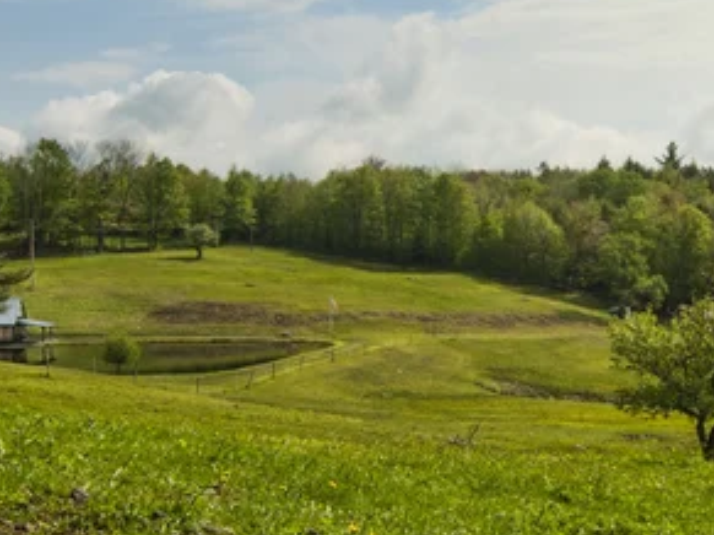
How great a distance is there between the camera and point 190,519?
39.5 ft

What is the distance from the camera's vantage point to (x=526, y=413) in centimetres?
7000

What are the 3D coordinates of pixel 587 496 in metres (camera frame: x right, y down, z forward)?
(4.11, 4.09, 16.81)

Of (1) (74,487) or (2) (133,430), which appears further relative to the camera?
(2) (133,430)

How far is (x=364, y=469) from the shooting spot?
17620 millimetres

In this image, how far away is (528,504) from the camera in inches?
611

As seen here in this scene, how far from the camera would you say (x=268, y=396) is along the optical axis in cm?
6790

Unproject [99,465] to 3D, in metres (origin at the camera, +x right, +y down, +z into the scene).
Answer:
(-3.90, 3.03, 15.61)

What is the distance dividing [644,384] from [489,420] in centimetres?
2010

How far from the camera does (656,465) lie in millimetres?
23455

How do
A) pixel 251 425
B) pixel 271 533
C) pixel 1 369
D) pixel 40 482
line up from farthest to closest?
1. pixel 1 369
2. pixel 251 425
3. pixel 40 482
4. pixel 271 533

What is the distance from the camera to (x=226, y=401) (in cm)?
5756

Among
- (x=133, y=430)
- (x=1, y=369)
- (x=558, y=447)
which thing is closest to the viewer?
(x=133, y=430)

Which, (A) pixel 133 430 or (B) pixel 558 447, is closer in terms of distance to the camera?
(A) pixel 133 430

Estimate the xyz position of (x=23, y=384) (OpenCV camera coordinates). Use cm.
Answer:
(-1678, 588, 5201)

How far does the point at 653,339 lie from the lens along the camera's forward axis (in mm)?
41424

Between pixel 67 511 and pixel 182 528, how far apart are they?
1.70 metres

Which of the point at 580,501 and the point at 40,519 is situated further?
the point at 580,501

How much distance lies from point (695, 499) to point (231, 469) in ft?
28.0

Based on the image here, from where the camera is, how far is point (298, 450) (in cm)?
1991

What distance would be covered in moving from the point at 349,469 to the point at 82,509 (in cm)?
599

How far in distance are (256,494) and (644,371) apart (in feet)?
102

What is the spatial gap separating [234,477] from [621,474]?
8418 mm
